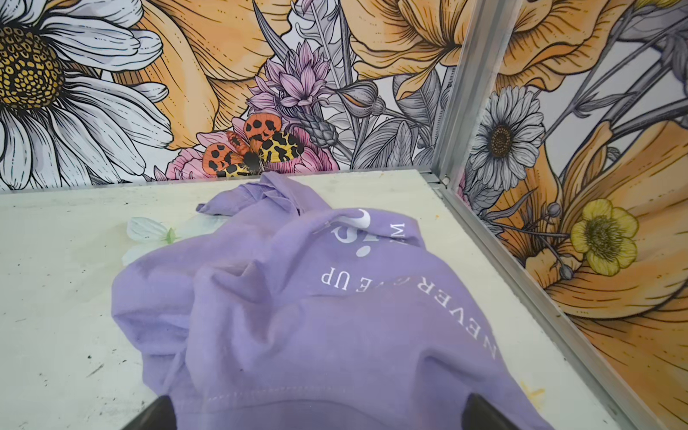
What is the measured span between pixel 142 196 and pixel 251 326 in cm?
31.1

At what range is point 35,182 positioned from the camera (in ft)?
1.269

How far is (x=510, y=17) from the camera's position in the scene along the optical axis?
390 mm

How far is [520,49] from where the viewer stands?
383 mm

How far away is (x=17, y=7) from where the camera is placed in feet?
0.981

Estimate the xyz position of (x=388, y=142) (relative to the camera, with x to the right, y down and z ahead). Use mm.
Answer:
(68, -105, 484)

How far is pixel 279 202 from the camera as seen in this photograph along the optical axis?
30.7cm

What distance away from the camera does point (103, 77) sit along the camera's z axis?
1.136 ft

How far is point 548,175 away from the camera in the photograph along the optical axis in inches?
13.62

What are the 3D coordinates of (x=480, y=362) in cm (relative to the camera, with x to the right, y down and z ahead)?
(6.4, 6.6, 13.8)

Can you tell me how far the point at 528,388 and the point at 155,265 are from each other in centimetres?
27.4

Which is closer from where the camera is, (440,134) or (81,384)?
(81,384)

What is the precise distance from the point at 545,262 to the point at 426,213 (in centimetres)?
14.0

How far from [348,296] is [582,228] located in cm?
27.3

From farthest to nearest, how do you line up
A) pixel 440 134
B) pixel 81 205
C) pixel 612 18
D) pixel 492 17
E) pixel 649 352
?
pixel 440 134 → pixel 492 17 → pixel 81 205 → pixel 612 18 → pixel 649 352

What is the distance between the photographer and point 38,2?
11.86 inches

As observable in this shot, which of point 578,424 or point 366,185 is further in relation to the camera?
point 366,185

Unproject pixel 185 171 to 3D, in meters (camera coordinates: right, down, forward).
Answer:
(-0.245, -0.061, 0.430)

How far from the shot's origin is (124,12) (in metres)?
0.323

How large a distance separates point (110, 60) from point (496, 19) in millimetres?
469

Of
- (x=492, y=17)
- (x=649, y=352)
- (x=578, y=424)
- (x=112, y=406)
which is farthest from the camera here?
(x=492, y=17)

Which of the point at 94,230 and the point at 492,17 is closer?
the point at 94,230

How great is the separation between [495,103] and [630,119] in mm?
167
